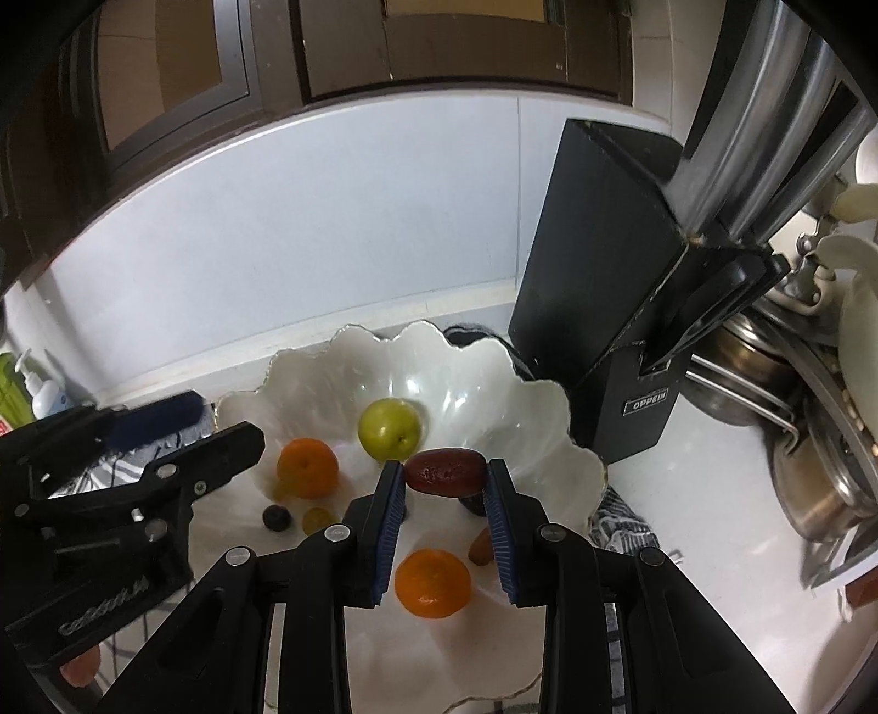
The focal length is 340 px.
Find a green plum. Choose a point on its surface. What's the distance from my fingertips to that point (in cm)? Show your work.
Where the fingertips would meet: pixel (446, 471), depth ≈ 12.9 cm
Green plum: pixel (388, 430), depth ≈ 23.6 cm
Ahead = object depth - fingertip depth = 23.6 - 12.9 = 10.7 cm
Right of the fingertips ≈ -4.0 cm
Down from the fingertips ≈ 0.0 cm
Straight-line distance = sqrt(ahead^2 + right^2 + down^2) = sqrt(10.7^2 + (-4.0)^2 + 0.0^2) = 11.4 cm
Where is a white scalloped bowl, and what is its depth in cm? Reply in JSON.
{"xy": [406, 665], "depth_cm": 15.2}
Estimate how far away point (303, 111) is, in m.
0.219
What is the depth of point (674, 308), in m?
0.127
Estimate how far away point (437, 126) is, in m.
0.215
